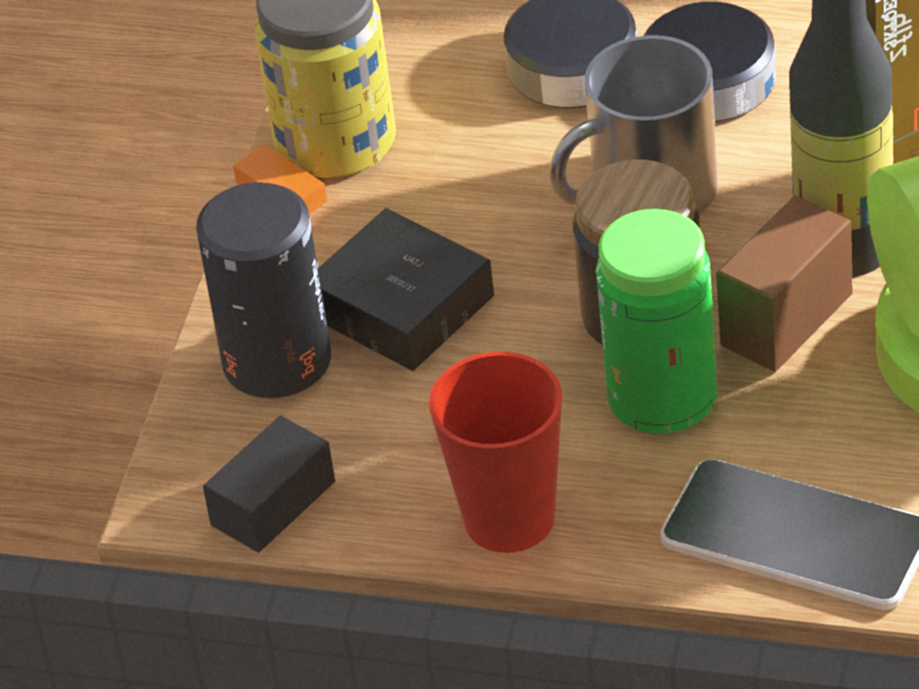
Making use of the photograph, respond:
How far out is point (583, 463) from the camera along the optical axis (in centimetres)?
219.7

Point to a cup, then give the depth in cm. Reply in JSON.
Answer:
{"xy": [501, 446], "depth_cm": 207.6}

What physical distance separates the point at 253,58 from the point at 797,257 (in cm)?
168.6

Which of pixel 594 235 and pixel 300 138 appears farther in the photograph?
pixel 300 138

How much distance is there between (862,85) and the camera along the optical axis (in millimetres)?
2183

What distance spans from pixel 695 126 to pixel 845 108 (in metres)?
0.127

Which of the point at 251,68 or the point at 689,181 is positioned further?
the point at 251,68

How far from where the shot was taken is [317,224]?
7.740 ft

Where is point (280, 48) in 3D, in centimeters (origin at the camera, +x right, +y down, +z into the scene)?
(-11.0, -18.1, 231.8)

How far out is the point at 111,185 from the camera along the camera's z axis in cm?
371.3

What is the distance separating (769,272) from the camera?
2203 millimetres

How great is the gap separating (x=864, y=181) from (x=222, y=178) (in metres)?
1.550

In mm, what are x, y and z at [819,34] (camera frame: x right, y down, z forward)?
(207, -178, 2172)

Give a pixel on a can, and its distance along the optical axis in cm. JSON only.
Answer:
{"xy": [264, 289], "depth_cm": 218.7}

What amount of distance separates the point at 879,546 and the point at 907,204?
193 millimetres

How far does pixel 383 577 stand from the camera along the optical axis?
7.055 feet

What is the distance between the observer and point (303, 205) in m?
2.195

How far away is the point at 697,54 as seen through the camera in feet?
7.562

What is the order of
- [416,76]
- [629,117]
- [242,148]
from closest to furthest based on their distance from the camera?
[629,117], [416,76], [242,148]
